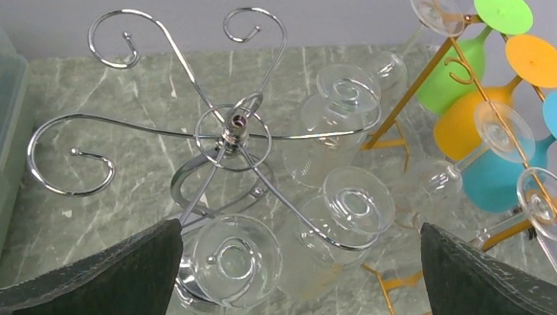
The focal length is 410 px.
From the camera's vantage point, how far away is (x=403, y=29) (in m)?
0.91

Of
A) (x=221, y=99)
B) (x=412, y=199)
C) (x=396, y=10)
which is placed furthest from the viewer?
(x=396, y=10)

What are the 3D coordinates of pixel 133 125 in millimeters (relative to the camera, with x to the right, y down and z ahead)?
(-214, -46, 642)

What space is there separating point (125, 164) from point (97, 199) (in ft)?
0.22

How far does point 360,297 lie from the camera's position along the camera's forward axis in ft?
1.99

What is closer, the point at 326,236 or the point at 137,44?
the point at 326,236

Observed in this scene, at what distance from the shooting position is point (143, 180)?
620 mm

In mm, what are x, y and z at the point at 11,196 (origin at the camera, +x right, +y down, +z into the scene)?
(-327, 50, 536)

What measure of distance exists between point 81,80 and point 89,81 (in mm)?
11

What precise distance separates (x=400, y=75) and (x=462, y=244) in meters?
0.43

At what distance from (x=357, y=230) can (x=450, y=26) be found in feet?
0.92

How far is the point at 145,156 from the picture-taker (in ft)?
2.11

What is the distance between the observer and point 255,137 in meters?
0.32

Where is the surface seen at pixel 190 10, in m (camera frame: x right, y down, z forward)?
(-0.140, -0.238, 0.699)

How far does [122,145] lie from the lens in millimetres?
642

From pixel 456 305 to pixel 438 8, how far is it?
41.6cm

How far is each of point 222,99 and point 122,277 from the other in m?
0.64

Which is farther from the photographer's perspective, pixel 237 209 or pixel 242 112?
pixel 237 209

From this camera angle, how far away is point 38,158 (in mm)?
600

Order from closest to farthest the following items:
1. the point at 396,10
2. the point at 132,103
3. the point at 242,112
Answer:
1. the point at 242,112
2. the point at 132,103
3. the point at 396,10

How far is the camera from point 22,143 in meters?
0.55

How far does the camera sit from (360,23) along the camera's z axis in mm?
848
